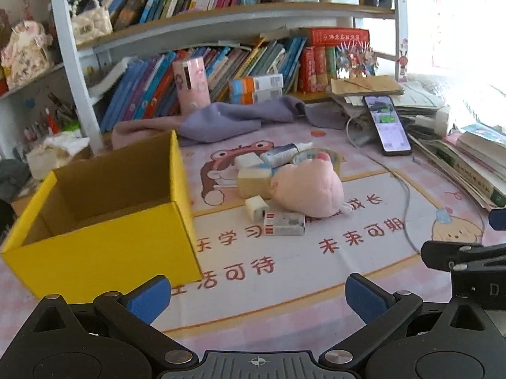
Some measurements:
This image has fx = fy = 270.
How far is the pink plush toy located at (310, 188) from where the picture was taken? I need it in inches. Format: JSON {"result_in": 13.5}
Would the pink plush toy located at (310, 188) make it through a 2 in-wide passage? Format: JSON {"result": false}
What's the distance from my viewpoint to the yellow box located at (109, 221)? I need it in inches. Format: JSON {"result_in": 9.1}
